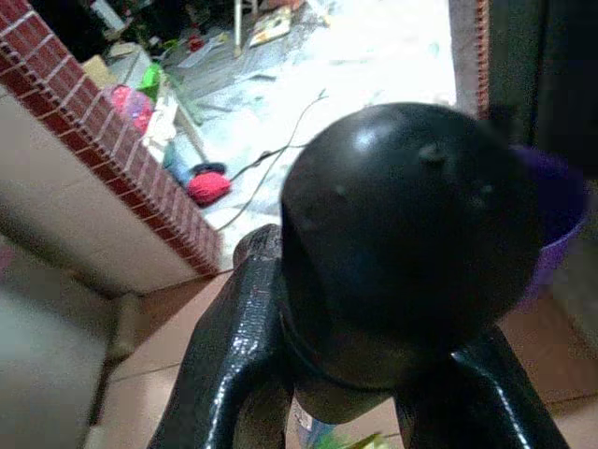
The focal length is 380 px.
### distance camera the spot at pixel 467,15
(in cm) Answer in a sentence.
The distance from the camera to the spot at pixel 467,15 is 84.7 cm.

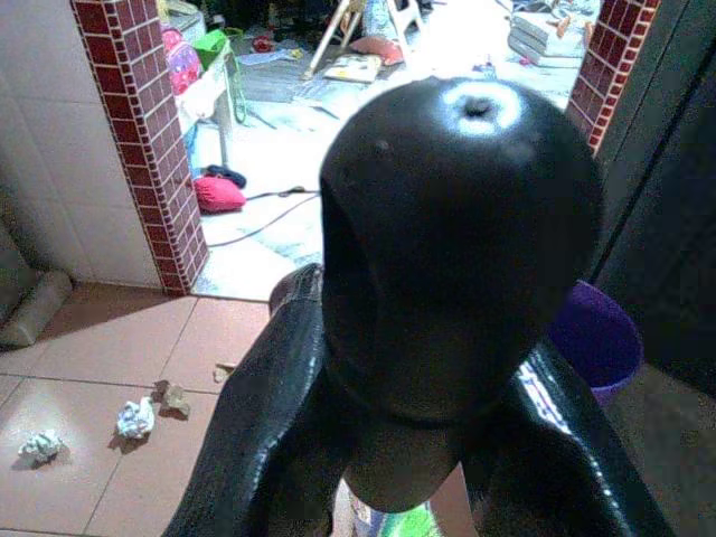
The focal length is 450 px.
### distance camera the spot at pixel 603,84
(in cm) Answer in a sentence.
The distance from the camera to the spot at pixel 603,84 is 86.6 cm.

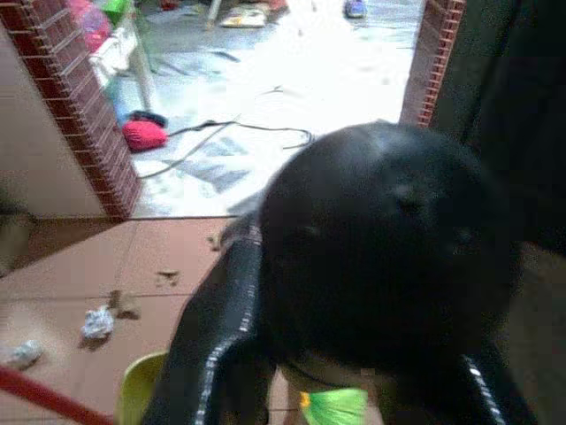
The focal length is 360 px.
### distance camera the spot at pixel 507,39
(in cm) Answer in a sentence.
The distance from the camera to the spot at pixel 507,39 is 81.1 cm.

